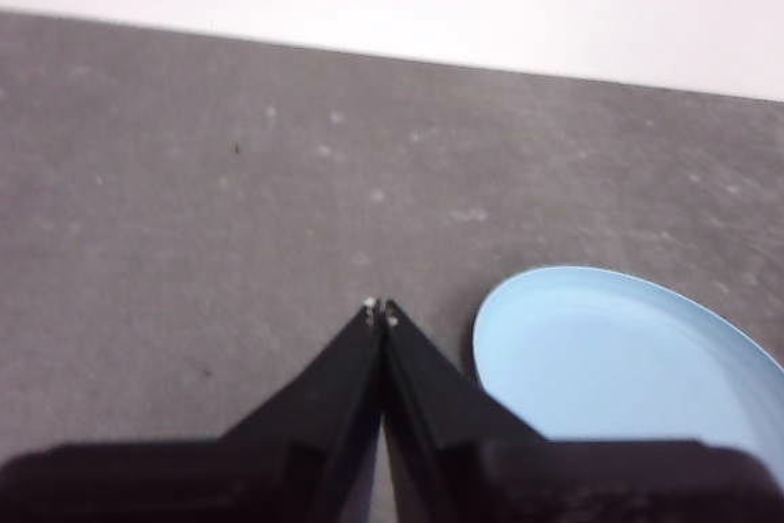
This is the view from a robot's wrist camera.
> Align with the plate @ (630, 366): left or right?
right
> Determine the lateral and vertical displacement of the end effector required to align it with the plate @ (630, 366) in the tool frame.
right: 15.6 cm; down: 16.5 cm
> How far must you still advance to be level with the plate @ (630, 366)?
around 21.3 cm
